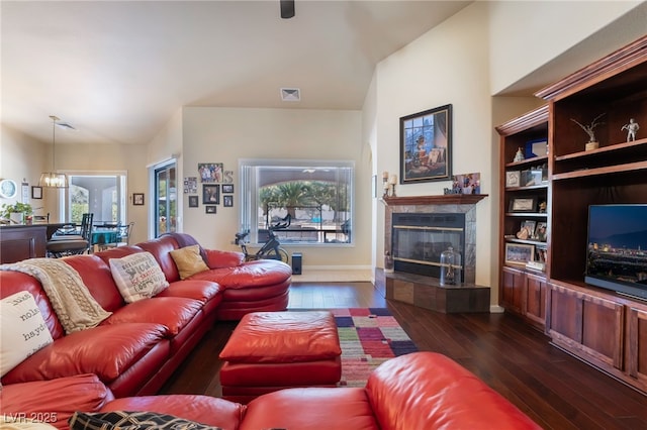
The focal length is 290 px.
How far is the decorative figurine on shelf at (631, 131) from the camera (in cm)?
237.6
